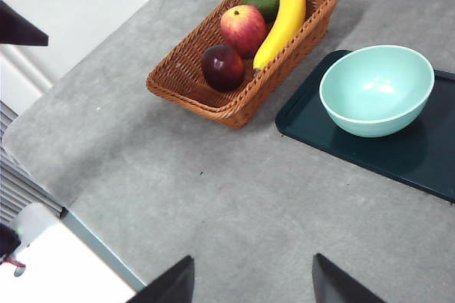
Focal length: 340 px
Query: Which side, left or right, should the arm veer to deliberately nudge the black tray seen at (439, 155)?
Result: right
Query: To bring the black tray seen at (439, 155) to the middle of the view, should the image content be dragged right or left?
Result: left
